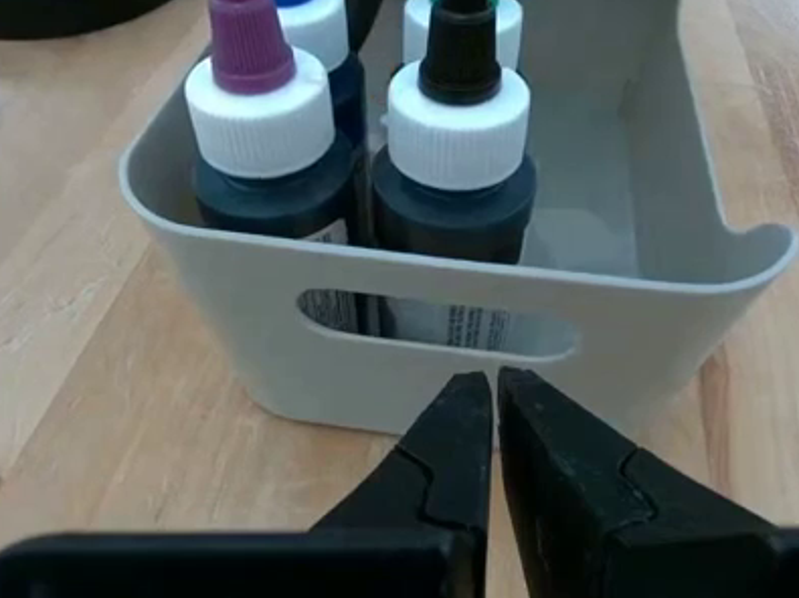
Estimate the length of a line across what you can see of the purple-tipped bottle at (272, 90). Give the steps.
Actual size ≈ 2.7 cm
Opposite edges: (187, 99), (326, 85)
Apparent size = √((326 − 187)² + (99 − 85)²) = 140 px
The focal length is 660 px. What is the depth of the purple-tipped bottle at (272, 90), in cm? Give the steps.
Distance from the camera = focal length × actual size ÷ apparent size = 660 × 2.7 ÷ 140 = 12.7 cm
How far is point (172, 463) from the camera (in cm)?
17.7
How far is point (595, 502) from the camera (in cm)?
6.4
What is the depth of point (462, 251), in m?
0.14
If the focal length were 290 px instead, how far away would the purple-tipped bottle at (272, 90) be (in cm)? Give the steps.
Distance from the camera = focal length × actual size ÷ apparent size = 290 × 2.7 ÷ 140 = 5.6 cm
